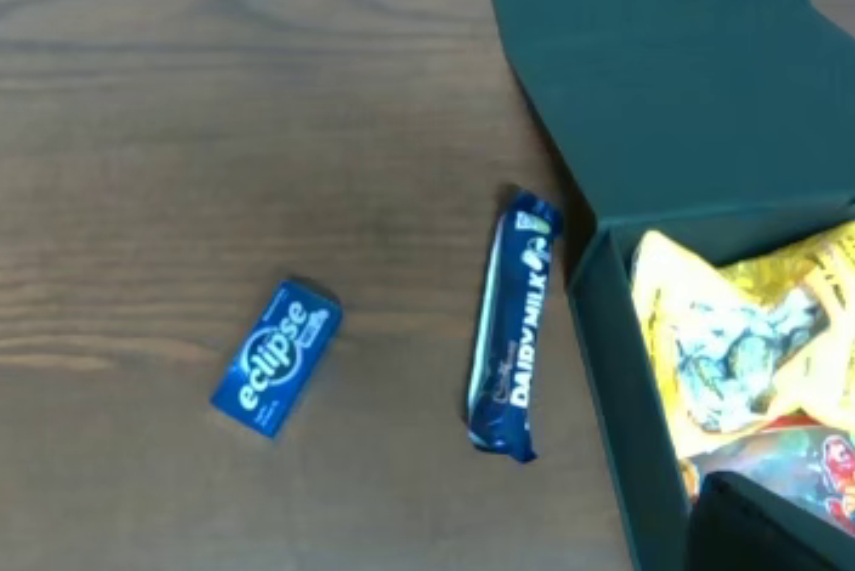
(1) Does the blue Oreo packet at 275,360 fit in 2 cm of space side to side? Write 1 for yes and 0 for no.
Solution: 0
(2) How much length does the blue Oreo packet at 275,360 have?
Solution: 7.9 cm.
